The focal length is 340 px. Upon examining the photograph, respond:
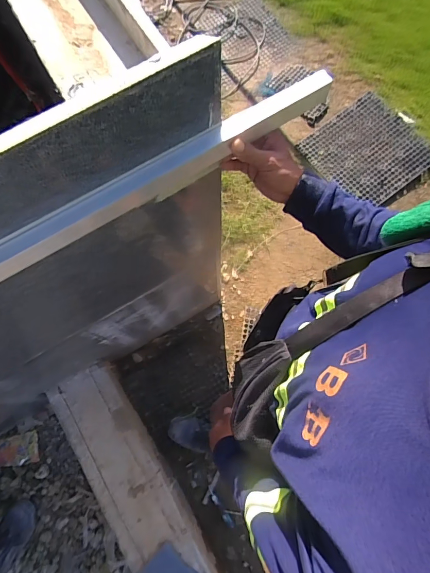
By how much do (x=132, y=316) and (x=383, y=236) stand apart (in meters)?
0.779

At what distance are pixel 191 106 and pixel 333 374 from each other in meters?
0.353

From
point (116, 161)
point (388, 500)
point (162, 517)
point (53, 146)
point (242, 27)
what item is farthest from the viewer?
point (242, 27)

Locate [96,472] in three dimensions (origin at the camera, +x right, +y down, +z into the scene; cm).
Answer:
(-39.7, 62.4, 112.8)

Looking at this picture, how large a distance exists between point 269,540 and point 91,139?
18.05 inches

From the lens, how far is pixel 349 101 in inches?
70.02

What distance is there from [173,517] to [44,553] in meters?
0.593

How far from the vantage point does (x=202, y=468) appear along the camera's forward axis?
1326 millimetres

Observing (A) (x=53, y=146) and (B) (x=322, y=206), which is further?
(B) (x=322, y=206)

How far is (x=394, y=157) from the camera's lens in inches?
67.01

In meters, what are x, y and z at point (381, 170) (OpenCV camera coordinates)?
(0.810, -0.565, 1.688)

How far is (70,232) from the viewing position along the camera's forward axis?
46.7 centimetres

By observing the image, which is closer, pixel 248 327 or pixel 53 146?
pixel 53 146

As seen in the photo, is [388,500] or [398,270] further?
[398,270]

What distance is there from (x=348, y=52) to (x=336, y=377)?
6.968 feet

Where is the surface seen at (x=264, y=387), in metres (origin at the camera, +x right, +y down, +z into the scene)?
(0.064, 0.132, 0.443)

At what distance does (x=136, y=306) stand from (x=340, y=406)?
76.9 centimetres

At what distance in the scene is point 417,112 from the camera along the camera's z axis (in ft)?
5.707

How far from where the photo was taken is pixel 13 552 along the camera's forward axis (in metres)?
1.216

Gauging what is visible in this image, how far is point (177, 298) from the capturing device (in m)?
1.142

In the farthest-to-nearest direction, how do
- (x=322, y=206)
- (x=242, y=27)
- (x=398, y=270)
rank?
(x=242, y=27) > (x=322, y=206) > (x=398, y=270)

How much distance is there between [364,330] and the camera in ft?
1.021

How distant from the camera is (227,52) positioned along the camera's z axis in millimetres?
1846
